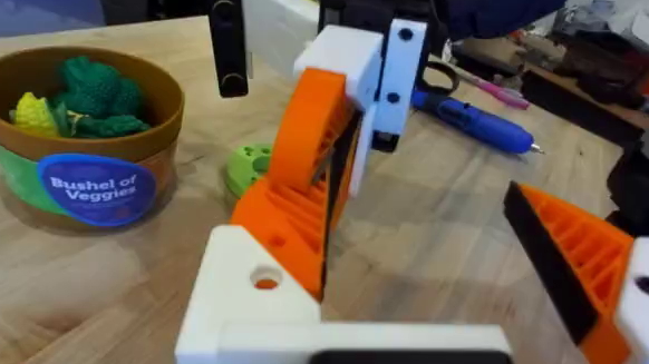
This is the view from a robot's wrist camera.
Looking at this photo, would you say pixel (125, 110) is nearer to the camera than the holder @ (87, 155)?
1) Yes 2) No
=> 2
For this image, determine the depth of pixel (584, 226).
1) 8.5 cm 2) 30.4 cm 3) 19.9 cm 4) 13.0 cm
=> 4
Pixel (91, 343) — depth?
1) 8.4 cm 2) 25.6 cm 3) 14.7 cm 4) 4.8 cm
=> 2
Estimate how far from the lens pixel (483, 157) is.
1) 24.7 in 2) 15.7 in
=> 1
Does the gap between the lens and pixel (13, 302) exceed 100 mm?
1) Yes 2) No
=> 1
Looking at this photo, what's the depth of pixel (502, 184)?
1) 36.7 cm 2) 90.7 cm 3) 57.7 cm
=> 3
